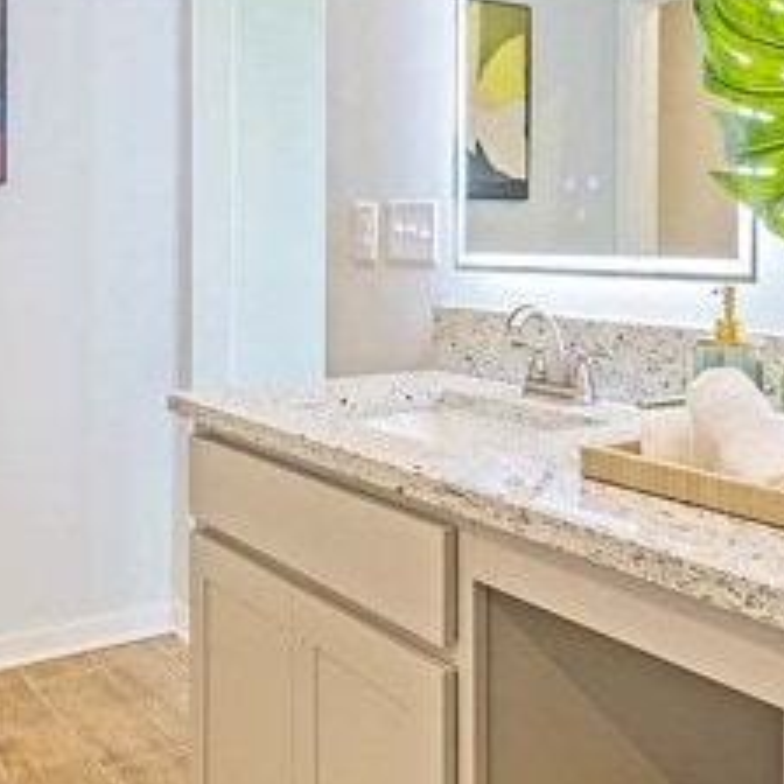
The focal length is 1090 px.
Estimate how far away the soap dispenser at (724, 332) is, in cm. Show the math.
Edges: (726, 285), (761, 389)
Physical span: about 13.6 cm
Apparent span = sqrt((761 - 726)^2 + (389 - 285)^2) = 110 px
Distance from the camera = focal length * physical span / apparent span = 1090 * 13.6 / 110 = 134.8 cm
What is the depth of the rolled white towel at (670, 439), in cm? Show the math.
Edges: (666, 406), (666, 463)
Physical span: about 5.9 cm
Apparent span = 463 - 406 = 57 px
Distance from the camera = focal length * physical span / apparent span = 1090 * 5.9 / 57 = 112.8 cm
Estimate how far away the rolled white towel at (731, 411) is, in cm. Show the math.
Edges: (761, 391), (697, 462)
Physical span: about 9.4 cm
Apparent span = sqrt((761 - 697)^2 + (462 - 391)^2) = 96 px
Distance from the camera = focal length * physical span / apparent span = 1090 * 9.4 / 96 = 106.7 cm
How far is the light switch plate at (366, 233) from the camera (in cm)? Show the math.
Edges: (366, 201), (366, 264)
Physical span: about 14.0 cm
Apparent span = 264 - 201 = 63 px
Distance from the camera = focal length * physical span / apparent span = 1090 * 14.0 / 63 = 242.2 cm
